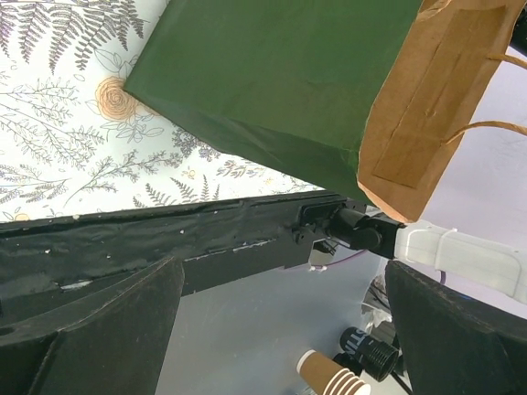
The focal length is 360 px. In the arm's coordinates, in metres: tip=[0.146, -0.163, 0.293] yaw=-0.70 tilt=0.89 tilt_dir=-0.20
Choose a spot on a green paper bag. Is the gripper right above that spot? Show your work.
Green paper bag: pixel (275, 81)
Going straight down, the gripper lands at: (56, 141)
Error right in the image ~ 0.070 m
Error up in the image ~ 0.060 m
Image right, in the arm's axes = (cos(yaw), sin(yaw)) = (cos(-0.70), sin(-0.70)) = (0.765, -0.644)
Image up, in the arm's axes = (-sin(yaw), cos(yaw)) = (0.644, 0.765)
Move = error right * image right + error up * image up = 0.070 * (0.765, -0.644) + 0.060 * (0.644, 0.765) = (0.092, 0.001) m
New position = tip + move = (0.146, -0.163) + (0.092, 0.001) = (0.238, -0.162) m
Distance to move = sqrt(0.092**2 + 0.001**2) = 0.092 m
Lined up (within 0.02 m)? 0.092 >= 0.02, so no
